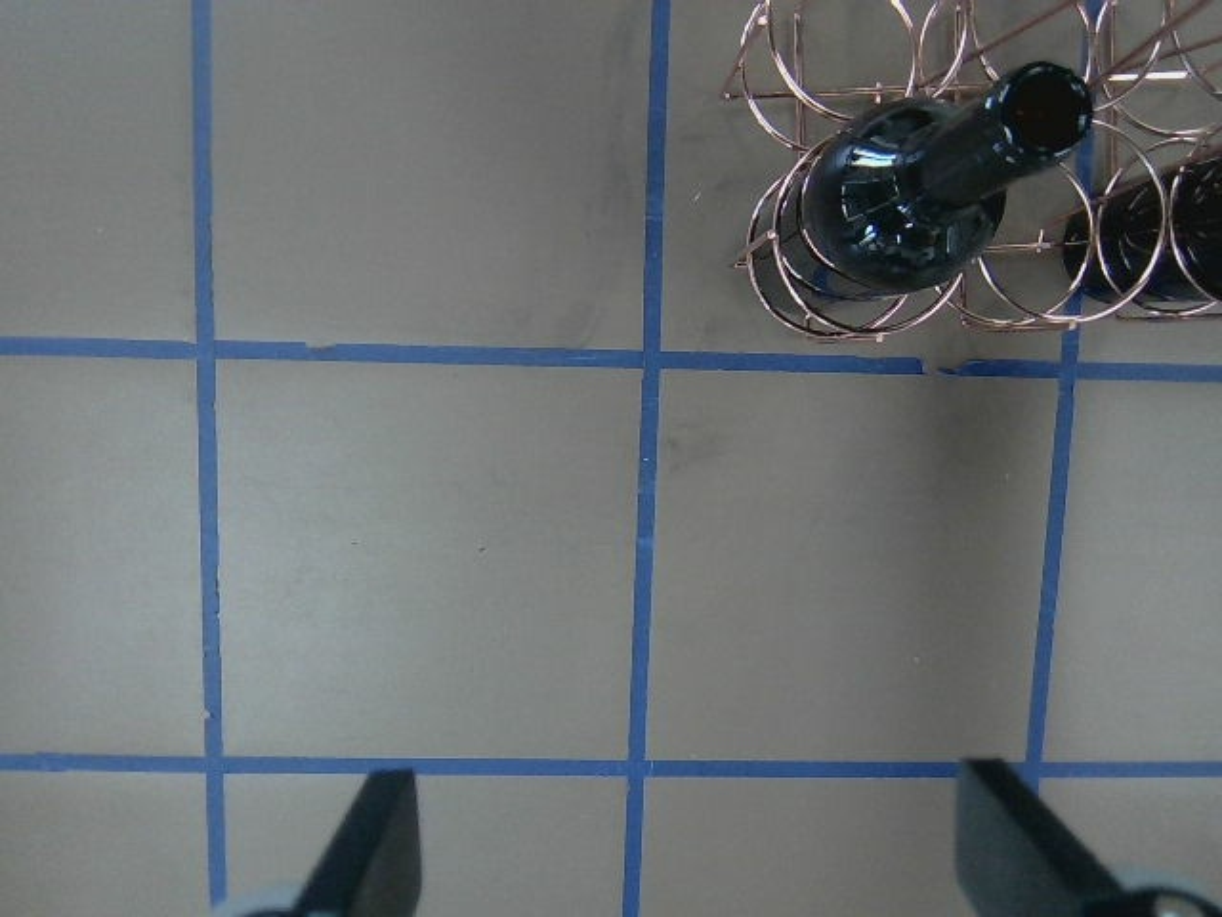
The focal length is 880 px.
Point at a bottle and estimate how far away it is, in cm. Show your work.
Position in the image: (888, 214)
Edges: (871, 113), (992, 234)
Apparent size = sqrt((992 - 871)^2 + (234 - 113)^2) = 171 px
True size: about 6.3 cm
Distance from the camera = focal length * true size / apparent size = 880 * 6.3 / 171 = 32.4 cm
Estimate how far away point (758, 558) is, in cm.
50.9
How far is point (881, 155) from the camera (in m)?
0.316
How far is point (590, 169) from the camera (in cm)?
48.0
